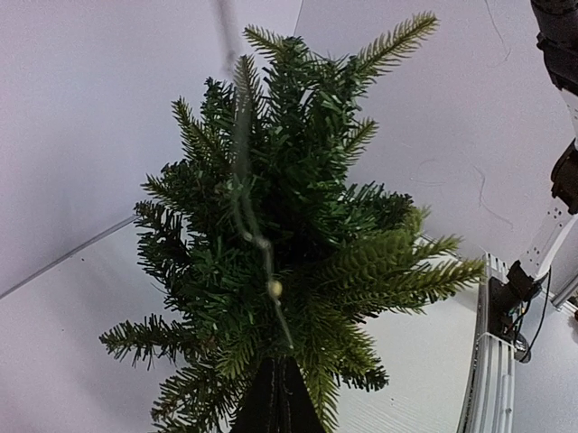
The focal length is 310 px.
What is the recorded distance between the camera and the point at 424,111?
0.678 meters

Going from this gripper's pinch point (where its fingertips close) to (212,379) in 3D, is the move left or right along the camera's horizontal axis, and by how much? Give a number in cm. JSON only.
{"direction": "left", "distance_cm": 4.3}

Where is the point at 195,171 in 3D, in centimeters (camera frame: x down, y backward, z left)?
(-2.3, -17.0, 4.9)

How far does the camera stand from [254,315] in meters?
0.153

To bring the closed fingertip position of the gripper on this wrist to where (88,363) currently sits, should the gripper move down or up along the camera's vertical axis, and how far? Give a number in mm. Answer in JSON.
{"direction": "down", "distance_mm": 157}

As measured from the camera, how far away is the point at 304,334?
0.496ft

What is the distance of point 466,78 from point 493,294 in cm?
52.7

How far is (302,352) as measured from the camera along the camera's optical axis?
0.149 metres

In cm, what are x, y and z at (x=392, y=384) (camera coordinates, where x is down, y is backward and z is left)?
(27.6, -41.4, -17.8)

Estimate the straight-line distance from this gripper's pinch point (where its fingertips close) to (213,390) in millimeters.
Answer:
107

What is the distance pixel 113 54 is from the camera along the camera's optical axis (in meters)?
0.377

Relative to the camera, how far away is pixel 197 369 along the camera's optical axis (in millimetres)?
175

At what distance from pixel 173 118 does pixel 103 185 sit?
0.191m

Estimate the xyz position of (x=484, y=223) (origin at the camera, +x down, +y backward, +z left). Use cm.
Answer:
(3.2, -70.8, -55.2)

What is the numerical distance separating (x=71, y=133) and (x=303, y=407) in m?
0.486

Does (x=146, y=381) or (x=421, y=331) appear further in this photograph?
(x=421, y=331)

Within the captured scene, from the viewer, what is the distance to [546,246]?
42.6 cm

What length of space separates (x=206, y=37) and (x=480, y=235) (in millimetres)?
832

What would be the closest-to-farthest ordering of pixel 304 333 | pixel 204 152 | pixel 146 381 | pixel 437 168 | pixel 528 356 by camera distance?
1. pixel 304 333
2. pixel 204 152
3. pixel 146 381
4. pixel 528 356
5. pixel 437 168

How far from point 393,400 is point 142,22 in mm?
706

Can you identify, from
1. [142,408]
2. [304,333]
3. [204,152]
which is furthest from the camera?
[142,408]

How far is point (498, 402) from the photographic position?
38.6cm

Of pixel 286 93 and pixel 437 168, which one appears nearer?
pixel 286 93

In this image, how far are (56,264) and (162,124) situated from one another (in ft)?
1.084

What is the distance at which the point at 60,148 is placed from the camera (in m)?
0.378

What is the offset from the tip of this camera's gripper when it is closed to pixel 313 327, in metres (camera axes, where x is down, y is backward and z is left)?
(0.008, -0.060, -0.018)

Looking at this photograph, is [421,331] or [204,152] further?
[421,331]
